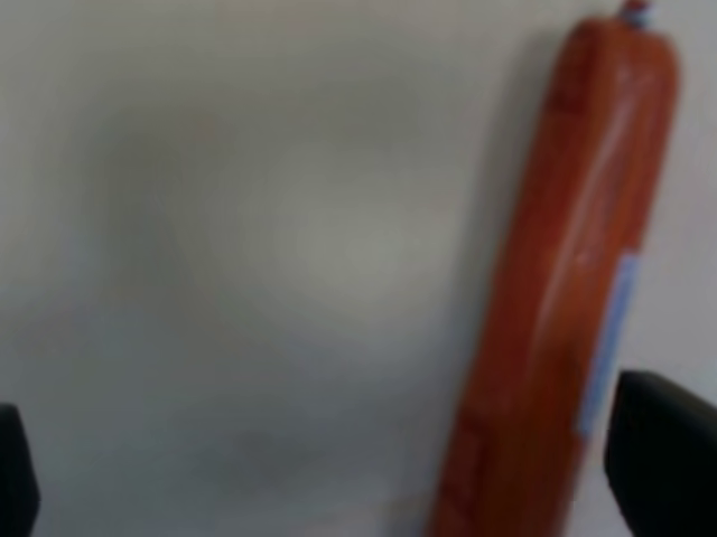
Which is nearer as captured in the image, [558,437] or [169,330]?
[558,437]

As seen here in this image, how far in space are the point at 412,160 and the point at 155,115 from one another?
0.232ft

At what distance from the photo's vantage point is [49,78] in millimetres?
192

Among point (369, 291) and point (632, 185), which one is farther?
point (369, 291)

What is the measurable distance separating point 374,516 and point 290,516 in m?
0.02

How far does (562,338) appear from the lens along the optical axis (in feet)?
0.46

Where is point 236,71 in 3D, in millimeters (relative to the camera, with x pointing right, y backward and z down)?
(-33, -179, -55)

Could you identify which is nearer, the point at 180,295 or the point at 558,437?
the point at 558,437

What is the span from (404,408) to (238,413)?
44mm

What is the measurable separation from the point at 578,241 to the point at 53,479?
0.15m

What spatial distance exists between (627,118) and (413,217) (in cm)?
5.5

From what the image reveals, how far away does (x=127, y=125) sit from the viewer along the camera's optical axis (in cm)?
18.7

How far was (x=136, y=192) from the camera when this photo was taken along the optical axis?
187 millimetres

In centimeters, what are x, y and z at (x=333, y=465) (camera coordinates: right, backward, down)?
(-0.8, -17.4, 4.6)

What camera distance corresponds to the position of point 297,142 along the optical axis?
0.582 ft

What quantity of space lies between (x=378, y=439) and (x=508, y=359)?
0.04 metres

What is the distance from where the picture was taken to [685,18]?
0.526ft

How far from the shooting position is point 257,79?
0.18 meters

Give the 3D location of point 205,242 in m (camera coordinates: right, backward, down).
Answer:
(-0.042, -0.182, -0.011)

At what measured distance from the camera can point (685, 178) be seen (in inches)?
6.27

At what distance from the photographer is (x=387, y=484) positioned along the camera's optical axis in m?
0.17
